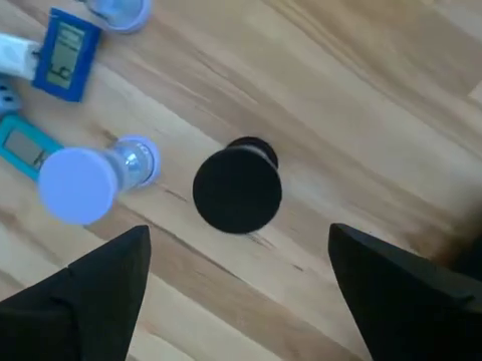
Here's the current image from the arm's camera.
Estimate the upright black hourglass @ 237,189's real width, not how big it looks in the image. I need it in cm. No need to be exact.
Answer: 5 centimeters
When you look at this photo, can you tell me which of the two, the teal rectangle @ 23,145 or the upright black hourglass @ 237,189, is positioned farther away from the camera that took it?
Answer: the teal rectangle
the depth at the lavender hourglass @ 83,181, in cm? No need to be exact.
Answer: 18 centimeters
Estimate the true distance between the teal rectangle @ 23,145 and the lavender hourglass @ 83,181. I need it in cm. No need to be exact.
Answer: 13 centimeters
